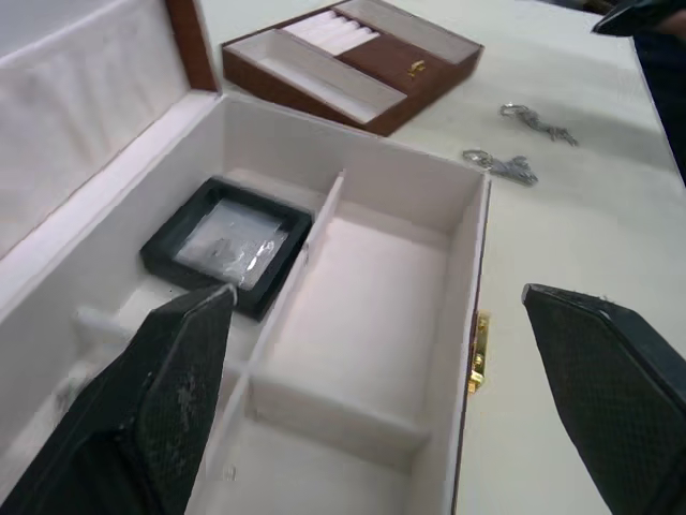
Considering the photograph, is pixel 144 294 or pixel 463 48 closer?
pixel 144 294

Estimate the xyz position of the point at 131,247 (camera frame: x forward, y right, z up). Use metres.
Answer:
(0.195, -0.098, 0.005)

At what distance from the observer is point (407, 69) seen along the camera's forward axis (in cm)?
36.5

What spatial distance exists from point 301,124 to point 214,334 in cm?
17.8

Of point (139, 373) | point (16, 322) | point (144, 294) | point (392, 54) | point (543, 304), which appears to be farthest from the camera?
point (392, 54)

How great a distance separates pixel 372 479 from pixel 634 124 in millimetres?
429

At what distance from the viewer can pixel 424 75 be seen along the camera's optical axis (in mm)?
362

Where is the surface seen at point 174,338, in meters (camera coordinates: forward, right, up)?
(0.069, -0.028, -0.013)

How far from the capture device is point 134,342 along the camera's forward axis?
68mm

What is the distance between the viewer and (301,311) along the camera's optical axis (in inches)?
8.53

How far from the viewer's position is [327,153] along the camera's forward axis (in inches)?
9.70

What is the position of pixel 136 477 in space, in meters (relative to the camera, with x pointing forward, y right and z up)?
(0.057, -0.028, -0.030)

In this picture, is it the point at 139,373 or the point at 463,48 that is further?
the point at 463,48

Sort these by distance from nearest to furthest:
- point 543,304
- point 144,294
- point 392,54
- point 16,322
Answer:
point 543,304 → point 16,322 → point 144,294 → point 392,54

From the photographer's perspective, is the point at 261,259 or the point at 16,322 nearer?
the point at 16,322

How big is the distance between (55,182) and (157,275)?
61mm

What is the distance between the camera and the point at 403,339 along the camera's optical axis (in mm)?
212

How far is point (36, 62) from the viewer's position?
0.159 meters

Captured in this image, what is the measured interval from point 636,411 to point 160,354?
74 mm

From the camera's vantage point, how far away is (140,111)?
8.26 inches

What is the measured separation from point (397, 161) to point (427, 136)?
133mm

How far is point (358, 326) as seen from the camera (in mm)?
215

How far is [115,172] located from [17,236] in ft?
0.175
